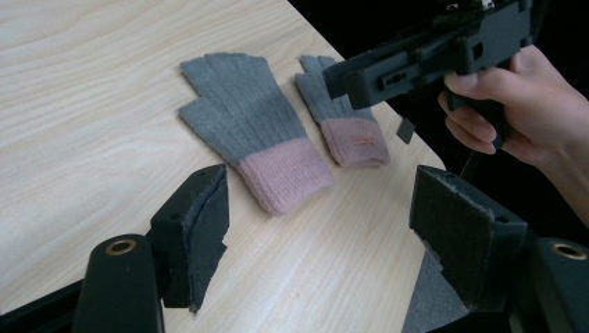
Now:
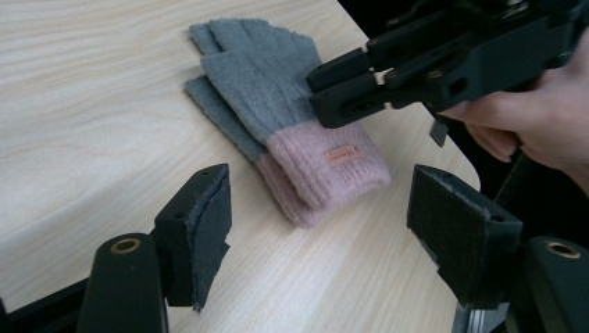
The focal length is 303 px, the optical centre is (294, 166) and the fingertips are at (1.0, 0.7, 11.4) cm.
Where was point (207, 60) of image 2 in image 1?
[196, 89]
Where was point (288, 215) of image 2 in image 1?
[264, 207]
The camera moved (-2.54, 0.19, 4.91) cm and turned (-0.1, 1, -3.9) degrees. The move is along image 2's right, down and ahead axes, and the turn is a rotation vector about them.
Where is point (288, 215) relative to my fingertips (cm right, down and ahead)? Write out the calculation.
In image 1: (264, 207)
Lens distortion: small
Without the rotation = (264, 207) rotated by (0.1, -1, 3.9) degrees = (256, 204)
Shift in x = 256 - 288 = -32 px
Pixels from centre = 256 - 294 = -38 px
Depth = (focal length × move right - pixels from centre × move ahead) / shift = (303 × (-2.54) - (-38) × 4.91) / (-32) = (-769.62 - (-186.58)) / (-32) = -583.04 / (-32) = 18.2 cm
Right of the camera = (x - centre x) × depth / focal length = (288 - 294) × 18.2 / 303 = -0.4 cm
Down from the camera = (y - centre y) × depth / focal length = (215 - 166) × 18.2 / 303 = 2.9 cm
From the fingertips = (right, down, depth) - fingertips = (-0.4, 2.9, 18.2) - (1.0, 0.7, 11.4) = (-1.4, 2.2, 6.8) cm
Is that point where the fingertips would close? no
